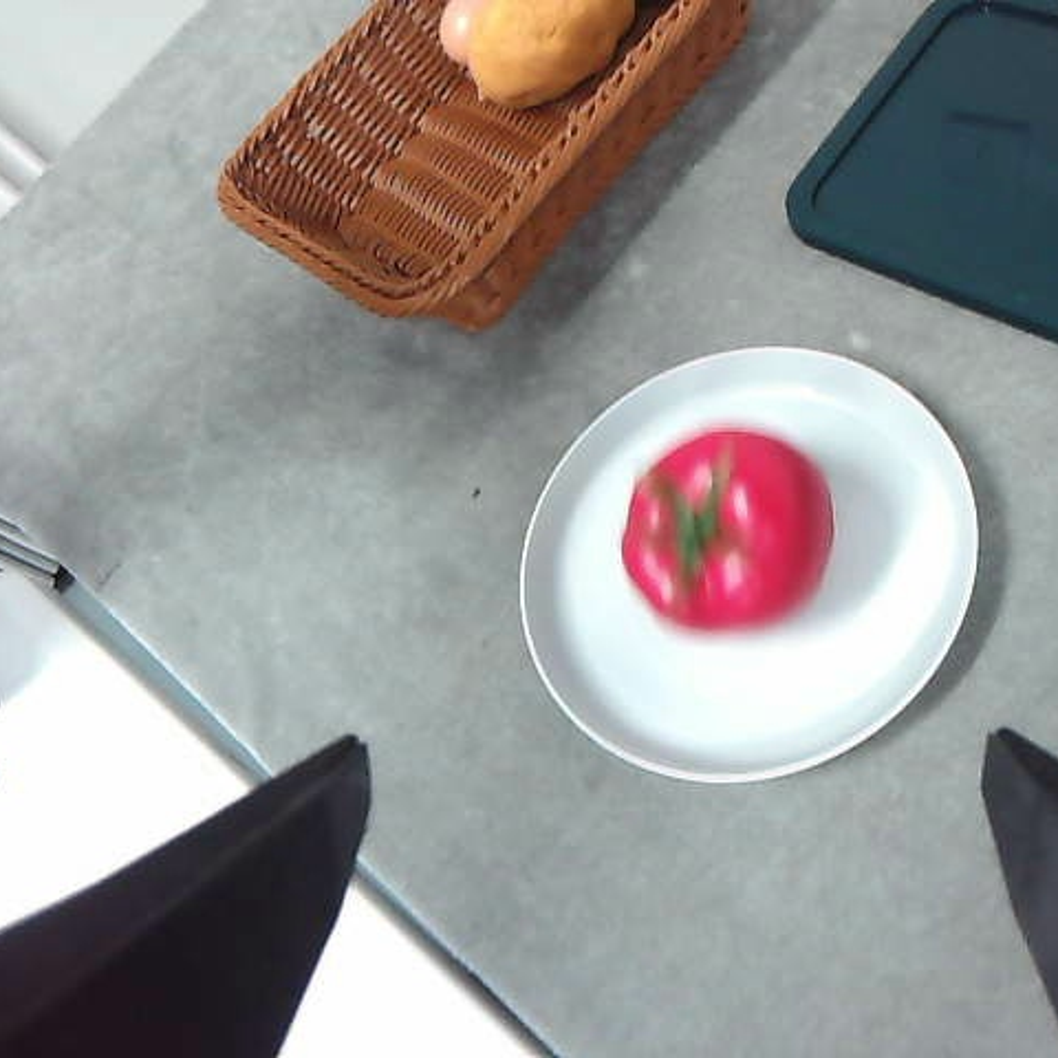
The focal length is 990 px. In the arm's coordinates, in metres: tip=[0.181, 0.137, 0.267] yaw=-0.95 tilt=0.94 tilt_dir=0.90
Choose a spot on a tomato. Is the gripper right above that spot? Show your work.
Tomato: at (726, 532)
Where the gripper would land: (937, 971)
Error right in the image: about -0.047 m
Error up in the image: about 0.134 m
Image right, in the arm's axes = (cos(yaw), sin(yaw)) = (cos(-0.95), sin(-0.95)) = (0.582, -0.813)
Image up, in the arm's axes = (-sin(yaw), cos(yaw)) = (0.813, 0.582)
Move = error right * image right + error up * image up = -0.047 * (0.582, -0.813) + 0.134 * (0.813, 0.582) = (0.082, 0.116) m
Target = tip + move = (0.181, 0.137) + (0.082, 0.116) = (0.263, 0.253) m
Length of the move = sqrt(0.082^2 + 0.116^2) = 0.142 m
Lined up (within 0.02 m)? 0.142 >= 0.02, so no
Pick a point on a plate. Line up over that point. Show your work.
Plate: at (880, 642)
Where the gripper would land: (937, 971)
Error right in the image: about -0.006 m
Error up in the image: about 0.111 m
Image right, in the arm's axes = (cos(yaw), sin(yaw)) = (cos(-0.95), sin(-0.95)) = (0.582, -0.813)
Image up, in the arm's axes = (-sin(yaw), cos(yaw)) = (0.813, 0.582)
Move = error right * image right + error up * image up = -0.006 * (0.582, -0.813) + 0.111 * (0.813, 0.582) = (0.087, 0.069) m
Target = tip + move = (0.181, 0.137) + (0.087, 0.069) = (0.268, 0.206) m
Length of the move = sqrt(0.087^2 + 0.069^2) = 0.111 m
Already lined up (within 0.02 m)? 0.111 >= 0.02, so no
